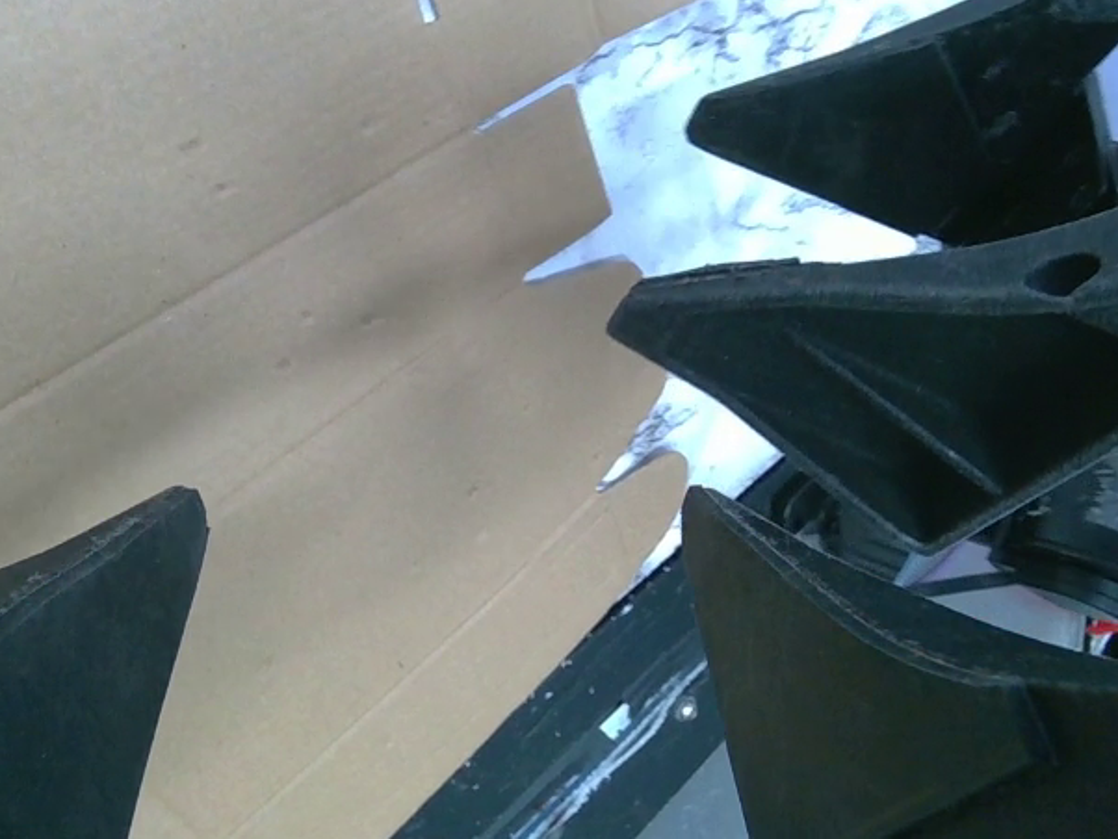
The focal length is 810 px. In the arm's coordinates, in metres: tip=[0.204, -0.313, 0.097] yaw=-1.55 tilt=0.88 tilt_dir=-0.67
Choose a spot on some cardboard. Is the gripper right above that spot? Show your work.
Cardboard: at (119, 236)
Spot straight below the gripper: (260, 416)
Error right in the image ≈ -0.031 m
Error up in the image ≈ 0.047 m
Image right, in the arm's axes = (cos(yaw), sin(yaw)) = (cos(-1.55), sin(-1.55)) = (0.021, -1.000)
Image up, in the arm's axes = (-sin(yaw), cos(yaw)) = (1.000, 0.021)
Move = error right × image right + error up × image up = -0.031 × (0.021, -1.000) + 0.047 × (1.000, 0.021) = (0.046, 0.032) m
New position = tip + move = (0.204, -0.313) + (0.046, 0.032) = (0.250, -0.281) m
Length of the move = √(0.046² + 0.032²) = 0.056 m
Lined up (within 0.02 m)? 0.056 ≥ 0.02, so no
